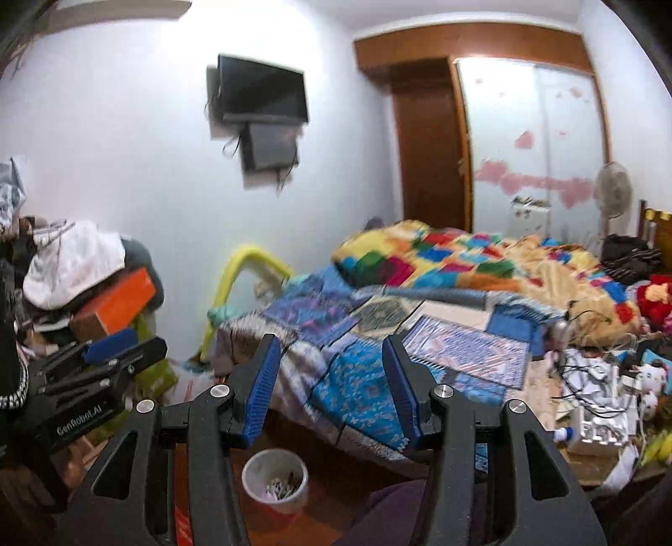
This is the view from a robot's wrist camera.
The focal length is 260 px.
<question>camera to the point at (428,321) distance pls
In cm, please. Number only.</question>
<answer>66.9</answer>
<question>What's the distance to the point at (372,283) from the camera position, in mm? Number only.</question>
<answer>1051</answer>
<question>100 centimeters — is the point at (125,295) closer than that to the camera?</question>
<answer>yes</answer>
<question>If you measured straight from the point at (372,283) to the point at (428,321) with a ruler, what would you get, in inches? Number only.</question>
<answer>15.9</answer>
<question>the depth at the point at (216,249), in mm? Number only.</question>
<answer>1290</answer>
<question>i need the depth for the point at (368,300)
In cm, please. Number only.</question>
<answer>84.4</answer>
